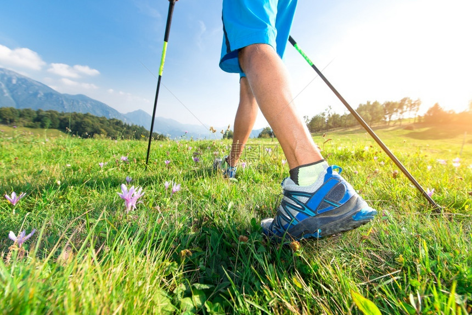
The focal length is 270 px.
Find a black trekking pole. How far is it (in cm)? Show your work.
Pixel: (369, 130)
Edge pixels: (288, 38), (440, 211)
Size in the image = sqrt((440 - 288)**2 + (211 - 38)**2) = 230 px
Actual size ~ 72.7 cm
Distance = focal length * actual size / size in the image = 270 * 72.7 / 230 = 85.3 cm
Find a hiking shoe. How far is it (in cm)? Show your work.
Pixel: (319, 208)
Edge pixels: (260, 221), (361, 199)
Size in the image = sqrt((361 - 260)**2 + (221 - 199)**2) = 103 px
Actual size ~ 24.1 cm
Distance = focal length * actual size / size in the image = 270 * 24.1 / 103 = 63.2 cm
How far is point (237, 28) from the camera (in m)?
0.755
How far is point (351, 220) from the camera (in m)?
0.586
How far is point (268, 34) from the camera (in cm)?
73.8
